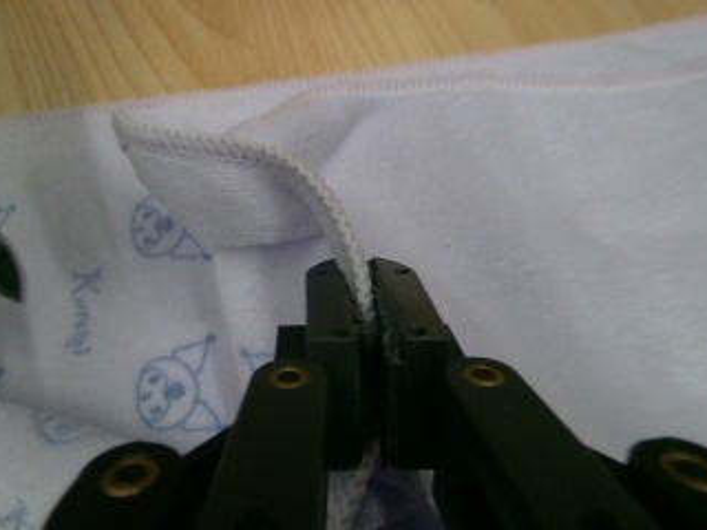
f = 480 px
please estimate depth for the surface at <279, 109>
The depth is 15.3 centimeters.
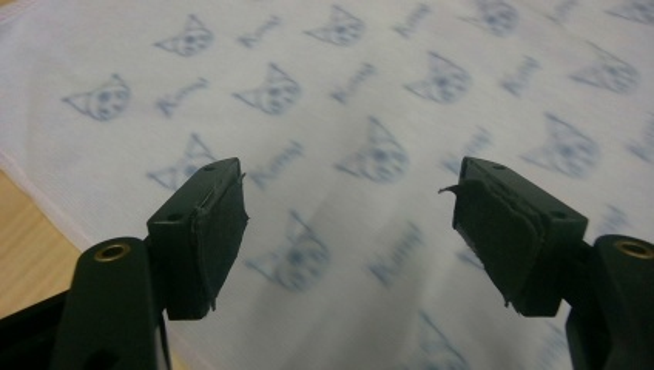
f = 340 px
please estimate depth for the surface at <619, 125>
The depth is 19.5 centimeters.
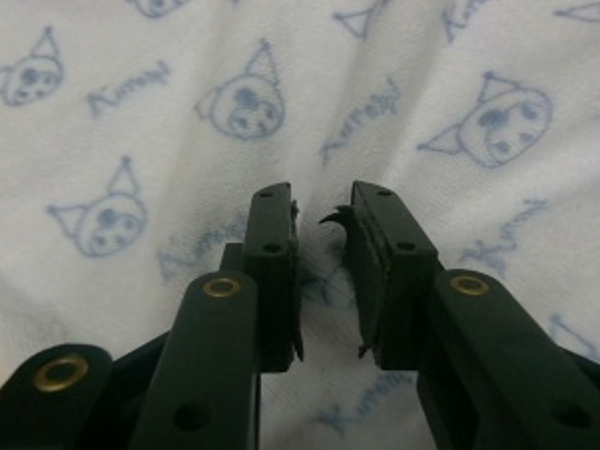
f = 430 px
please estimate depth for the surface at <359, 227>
The depth is 9.5 centimeters.
